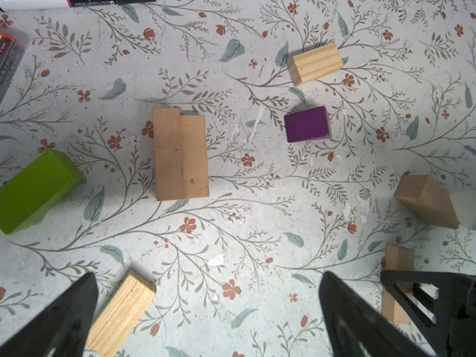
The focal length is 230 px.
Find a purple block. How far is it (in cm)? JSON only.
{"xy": [308, 123], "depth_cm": 24.0}
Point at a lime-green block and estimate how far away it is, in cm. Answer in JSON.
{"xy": [20, 203], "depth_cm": 17.1}
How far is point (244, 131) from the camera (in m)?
0.24
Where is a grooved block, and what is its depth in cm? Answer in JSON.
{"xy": [117, 320], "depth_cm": 19.0}
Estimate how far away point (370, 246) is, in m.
0.26
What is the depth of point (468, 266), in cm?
28.8
